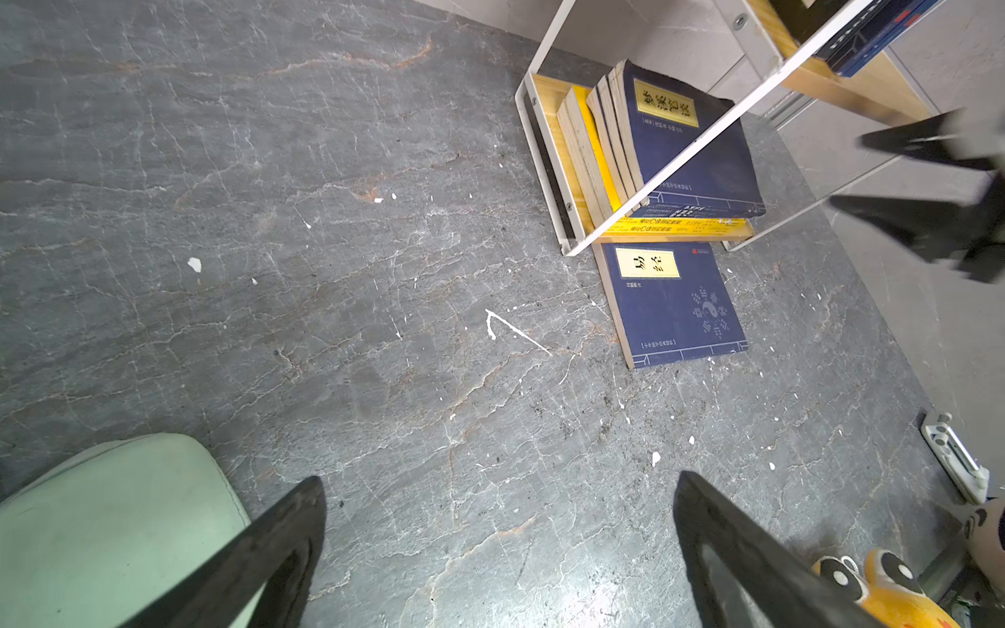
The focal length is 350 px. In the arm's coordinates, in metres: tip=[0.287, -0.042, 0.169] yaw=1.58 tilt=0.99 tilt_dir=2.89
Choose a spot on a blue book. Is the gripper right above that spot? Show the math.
Blue book: at (668, 297)
Where the gripper would land: (408, 497)
Error right in the image ≈ 0.261 m
Error up in the image ≈ 0.180 m
Image right, in the arm's axes = (cos(yaw), sin(yaw)) = (cos(1.58), sin(1.58)) = (-0.009, 1.000)
Image up, in the arm's axes = (-sin(yaw), cos(yaw)) = (-1.000, -0.009)
Move = error right × image right + error up × image up = 0.261 × (-0.009, 1.000) + 0.180 × (-1.000, -0.009) = (-0.182, 0.259) m
New position = tip + move = (0.287, -0.042) + (-0.182, 0.259) = (0.105, 0.217) m
Distance to move = √((-0.182)² + 0.259²) = 0.317 m
Lined up (within 0.02 m)? 0.317 ≥ 0.02, so no
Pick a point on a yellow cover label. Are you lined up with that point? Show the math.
Yellow cover label: at (661, 103)
Where the gripper would land: (408, 497)
Error right in the image ≈ 0.192 m
Error up in the image ≈ 0.317 m
Image right, in the arm's axes = (cos(yaw), sin(yaw)) = (cos(1.58), sin(1.58)) = (-0.009, 1.000)
Image up, in the arm's axes = (-sin(yaw), cos(yaw)) = (-1.000, -0.009)
Move = error right × image right + error up × image up = 0.192 × (-0.009, 1.000) + 0.317 × (-1.000, -0.009) = (-0.319, 0.189) m
New position = tip + move = (0.287, -0.042) + (-0.319, 0.189) = (-0.032, 0.147) m
Distance to move = √((-0.319)² + 0.189²) = 0.371 m
Lined up (within 0.02 m)? 0.371 ≥ 0.02, so no
